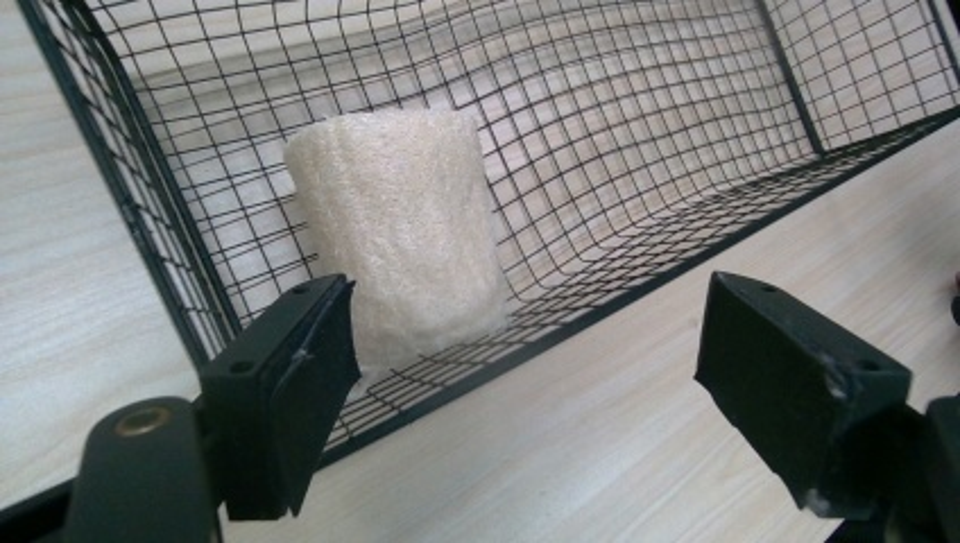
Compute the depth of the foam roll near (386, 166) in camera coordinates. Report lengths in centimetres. The depth is 14.6 cm.
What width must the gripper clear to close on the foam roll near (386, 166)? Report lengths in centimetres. Around 5.6 cm, I'd say.
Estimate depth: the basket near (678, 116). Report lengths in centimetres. It's about 28.2 cm away.
